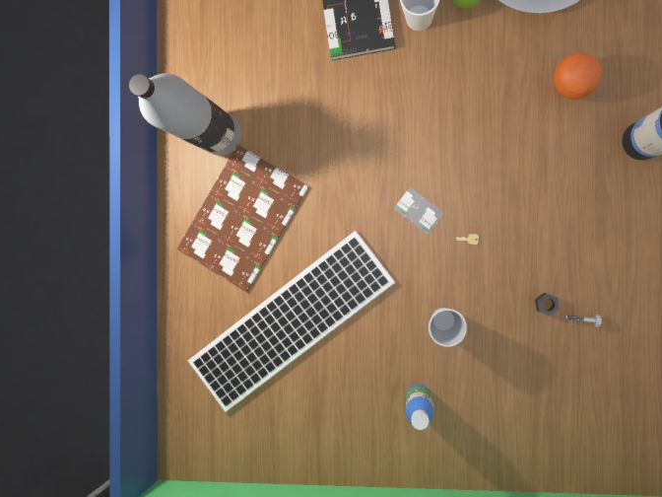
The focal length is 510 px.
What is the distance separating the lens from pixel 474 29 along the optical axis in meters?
0.98

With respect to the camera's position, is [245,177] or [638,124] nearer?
[638,124]

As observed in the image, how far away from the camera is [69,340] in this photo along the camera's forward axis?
2.08 m

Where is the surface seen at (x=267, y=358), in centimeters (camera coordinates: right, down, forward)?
(-12.6, 22.0, 102.7)

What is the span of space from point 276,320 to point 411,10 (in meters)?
0.68

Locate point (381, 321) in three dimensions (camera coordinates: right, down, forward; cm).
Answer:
(10.2, 14.7, 100.8)

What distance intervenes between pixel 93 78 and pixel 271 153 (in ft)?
4.55

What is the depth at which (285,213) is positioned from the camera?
103.1 centimetres

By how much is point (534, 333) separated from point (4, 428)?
2118mm

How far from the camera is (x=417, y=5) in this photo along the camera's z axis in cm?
99.5

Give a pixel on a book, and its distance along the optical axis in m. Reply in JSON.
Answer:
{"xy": [242, 218], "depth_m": 1.044}

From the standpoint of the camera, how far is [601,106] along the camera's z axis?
941 mm

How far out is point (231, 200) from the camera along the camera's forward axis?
1049 mm

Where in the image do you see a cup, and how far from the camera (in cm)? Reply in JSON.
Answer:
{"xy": [447, 326], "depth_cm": 98.3}

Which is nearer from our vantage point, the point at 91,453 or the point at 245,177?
the point at 245,177

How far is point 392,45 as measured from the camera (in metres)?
0.99

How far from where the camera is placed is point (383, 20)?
99.2 cm

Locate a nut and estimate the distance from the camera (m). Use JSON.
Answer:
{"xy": [554, 304], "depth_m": 0.940}

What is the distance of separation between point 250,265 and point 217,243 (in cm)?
8.4

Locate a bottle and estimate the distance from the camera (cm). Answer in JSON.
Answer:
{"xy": [419, 406], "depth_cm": 87.8}

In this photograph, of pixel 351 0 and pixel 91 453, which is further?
pixel 91 453
